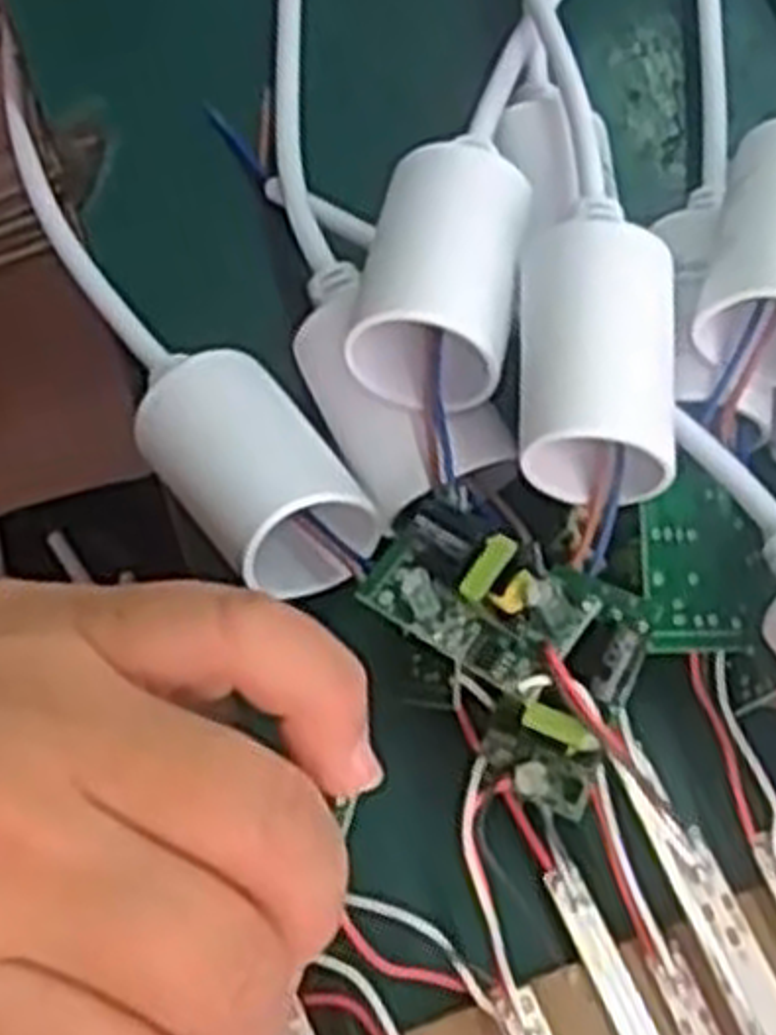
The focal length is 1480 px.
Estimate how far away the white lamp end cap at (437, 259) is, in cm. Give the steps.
Opposite edges: (474, 137), (412, 410)
Real size ≈ 5.1 cm
Size in pixels = √((474 - 412)² + (410 - 137)²) = 280 px
Depth = focal length · real size / size in pixels = 1480 · 5.1 / 280 = 27.0 cm
